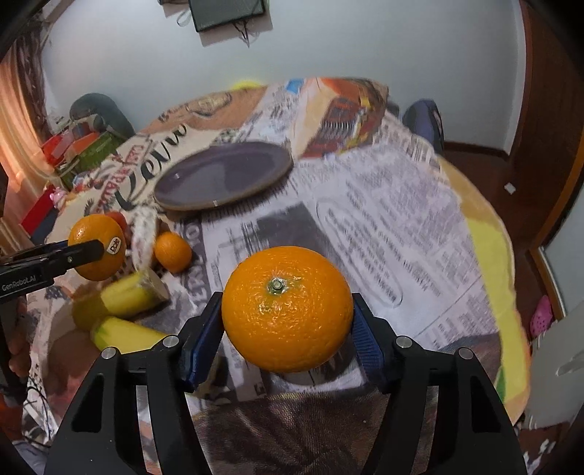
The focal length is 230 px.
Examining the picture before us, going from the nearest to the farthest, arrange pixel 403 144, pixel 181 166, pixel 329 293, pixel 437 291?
1. pixel 329 293
2. pixel 437 291
3. pixel 403 144
4. pixel 181 166

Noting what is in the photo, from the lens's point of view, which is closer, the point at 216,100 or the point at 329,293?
the point at 329,293

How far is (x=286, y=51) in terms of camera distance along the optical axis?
3.015 feet

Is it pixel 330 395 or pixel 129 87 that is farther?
pixel 129 87

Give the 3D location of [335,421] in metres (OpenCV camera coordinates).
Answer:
(0.031, 0.112, 0.106)

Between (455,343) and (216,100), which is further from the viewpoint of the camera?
(216,100)

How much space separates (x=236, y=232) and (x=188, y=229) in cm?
6.0

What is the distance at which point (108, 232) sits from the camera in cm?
16.4

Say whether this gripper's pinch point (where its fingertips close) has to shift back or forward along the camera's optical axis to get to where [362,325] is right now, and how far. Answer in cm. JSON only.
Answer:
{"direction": "back", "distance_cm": 4.3}

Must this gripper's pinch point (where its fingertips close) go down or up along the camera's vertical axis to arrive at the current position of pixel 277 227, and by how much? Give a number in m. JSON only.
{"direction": "up", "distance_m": 0.051}

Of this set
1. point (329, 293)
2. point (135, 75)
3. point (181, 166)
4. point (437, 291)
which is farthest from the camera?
point (135, 75)

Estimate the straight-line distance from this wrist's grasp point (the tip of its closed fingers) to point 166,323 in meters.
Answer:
0.108

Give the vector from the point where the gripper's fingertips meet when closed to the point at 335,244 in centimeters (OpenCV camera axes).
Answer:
(4.3, -3.4, 6.4)

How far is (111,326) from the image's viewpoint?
0.420 feet

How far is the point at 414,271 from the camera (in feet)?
0.525

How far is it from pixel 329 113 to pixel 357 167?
0.187m

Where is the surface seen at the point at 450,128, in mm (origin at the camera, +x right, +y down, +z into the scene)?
(1183, -815, 1138)

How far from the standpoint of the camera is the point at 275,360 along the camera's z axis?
0.083 metres

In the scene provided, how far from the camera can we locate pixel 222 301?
0.100m

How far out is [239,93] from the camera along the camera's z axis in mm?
540

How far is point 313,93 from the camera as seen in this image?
1.423ft

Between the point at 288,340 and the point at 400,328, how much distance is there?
96mm

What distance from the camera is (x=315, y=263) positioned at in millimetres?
98

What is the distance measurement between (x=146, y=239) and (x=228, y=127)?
362 millimetres

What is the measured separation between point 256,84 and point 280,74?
158 millimetres

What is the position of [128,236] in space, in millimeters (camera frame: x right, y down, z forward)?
(-197, -7, 234)

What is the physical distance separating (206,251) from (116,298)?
9.9cm
